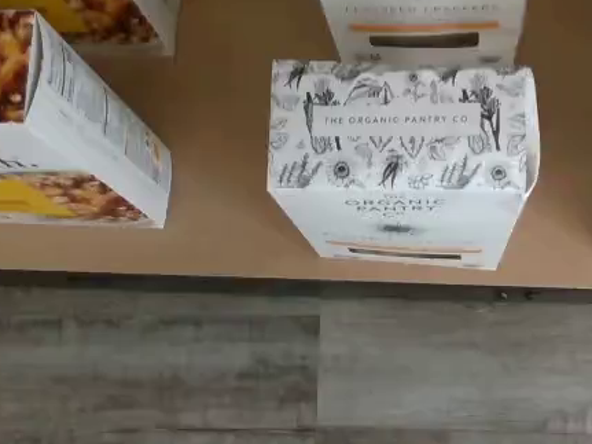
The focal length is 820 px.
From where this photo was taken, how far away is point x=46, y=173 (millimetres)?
461mm
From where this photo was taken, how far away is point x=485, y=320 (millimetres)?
603mm
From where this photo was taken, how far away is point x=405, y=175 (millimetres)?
375mm
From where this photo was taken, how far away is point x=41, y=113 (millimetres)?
404mm
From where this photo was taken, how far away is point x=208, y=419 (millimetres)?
619mm
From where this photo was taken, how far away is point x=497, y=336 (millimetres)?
599mm
